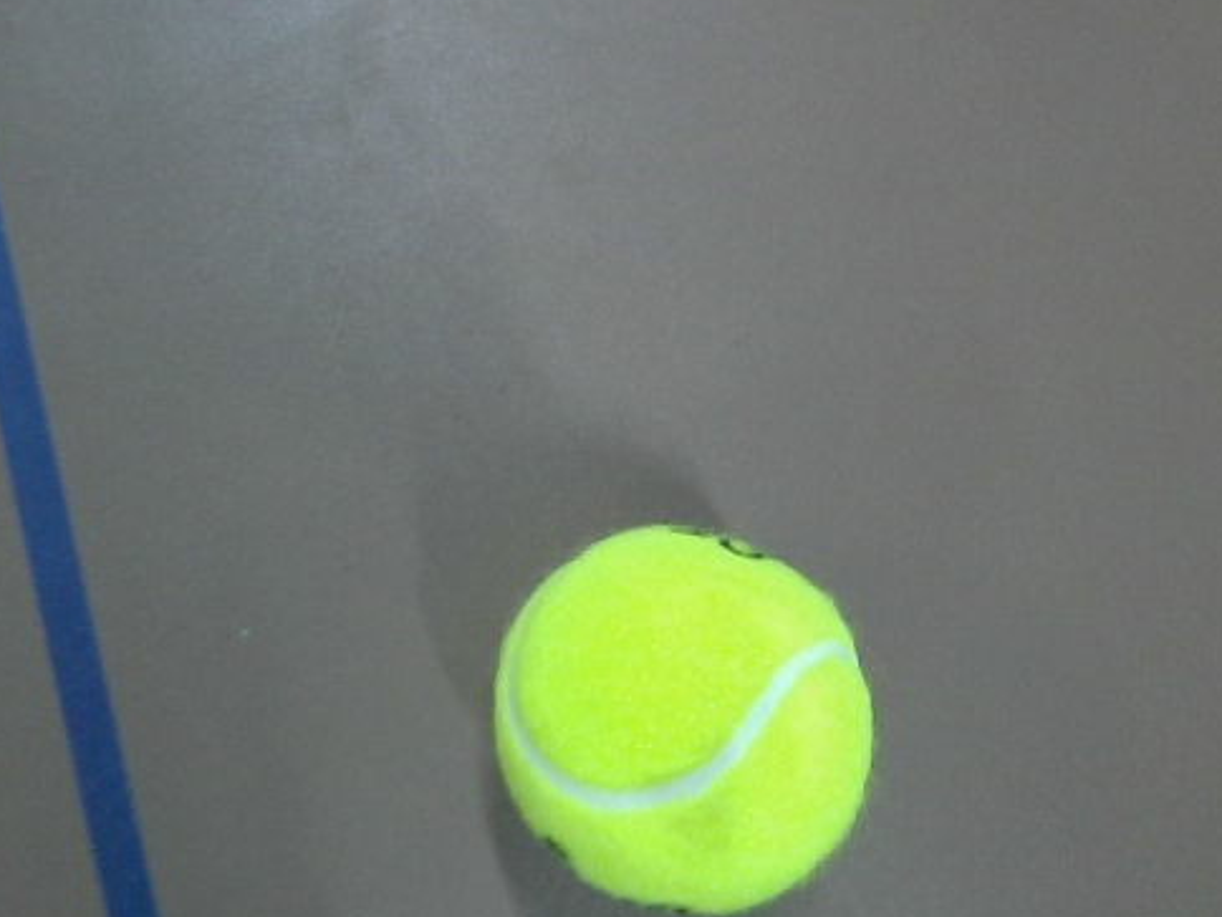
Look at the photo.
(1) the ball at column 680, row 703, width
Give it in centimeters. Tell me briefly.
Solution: Close to 6.6 cm.
